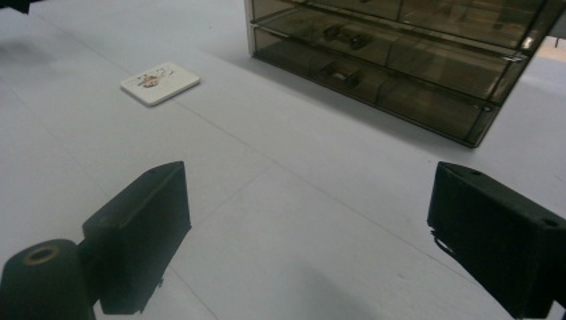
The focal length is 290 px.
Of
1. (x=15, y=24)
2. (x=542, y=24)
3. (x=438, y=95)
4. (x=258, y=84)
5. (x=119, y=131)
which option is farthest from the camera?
(x=15, y=24)

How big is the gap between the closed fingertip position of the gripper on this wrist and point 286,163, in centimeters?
9.2

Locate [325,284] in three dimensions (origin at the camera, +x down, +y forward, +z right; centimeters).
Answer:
(6.3, 14.6, 2.2)

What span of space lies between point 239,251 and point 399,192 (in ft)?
0.348

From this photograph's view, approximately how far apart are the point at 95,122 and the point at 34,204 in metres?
0.086

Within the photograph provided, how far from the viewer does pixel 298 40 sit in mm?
265

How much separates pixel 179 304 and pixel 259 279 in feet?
0.132

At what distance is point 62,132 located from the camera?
235 millimetres

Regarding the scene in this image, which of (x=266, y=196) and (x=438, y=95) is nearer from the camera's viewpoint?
(x=266, y=196)

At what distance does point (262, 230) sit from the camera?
0.551 feet

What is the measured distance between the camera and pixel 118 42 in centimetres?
35.9

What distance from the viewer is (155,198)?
2.91 inches

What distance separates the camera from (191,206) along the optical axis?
0.180 m

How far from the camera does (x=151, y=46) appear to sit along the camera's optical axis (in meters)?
0.349

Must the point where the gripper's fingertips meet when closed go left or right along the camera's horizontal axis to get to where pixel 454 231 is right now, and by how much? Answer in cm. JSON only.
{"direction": "right", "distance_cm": 4.1}

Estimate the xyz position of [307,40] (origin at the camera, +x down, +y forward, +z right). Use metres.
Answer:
(-0.106, 0.258, 0.023)

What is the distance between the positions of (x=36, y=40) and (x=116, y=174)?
29.9cm

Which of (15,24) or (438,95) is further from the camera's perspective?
(15,24)

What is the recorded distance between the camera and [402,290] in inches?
5.66

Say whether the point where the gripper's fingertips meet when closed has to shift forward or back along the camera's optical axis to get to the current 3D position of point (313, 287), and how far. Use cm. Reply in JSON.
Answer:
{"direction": "forward", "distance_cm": 3.3}

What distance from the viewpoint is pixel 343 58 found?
0.793 ft

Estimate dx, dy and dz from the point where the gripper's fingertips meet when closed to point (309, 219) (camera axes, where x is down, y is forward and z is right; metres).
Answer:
(0.029, 0.060, 0.007)

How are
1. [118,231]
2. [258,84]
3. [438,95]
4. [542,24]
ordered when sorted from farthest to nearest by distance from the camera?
[258,84] → [438,95] → [542,24] → [118,231]

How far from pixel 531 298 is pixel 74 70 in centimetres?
39.3

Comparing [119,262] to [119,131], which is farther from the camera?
[119,131]

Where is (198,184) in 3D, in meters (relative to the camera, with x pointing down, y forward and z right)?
(0.017, 0.193, -0.056)

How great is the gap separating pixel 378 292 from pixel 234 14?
41.0 cm
